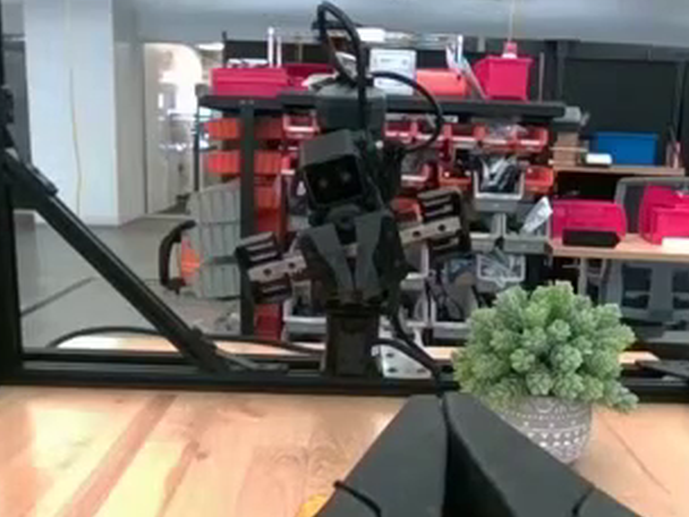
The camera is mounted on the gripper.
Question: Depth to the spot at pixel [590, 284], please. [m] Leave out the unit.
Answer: 2.71

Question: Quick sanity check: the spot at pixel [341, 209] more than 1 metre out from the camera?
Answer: No

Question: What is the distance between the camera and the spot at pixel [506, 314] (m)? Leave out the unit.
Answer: 0.57

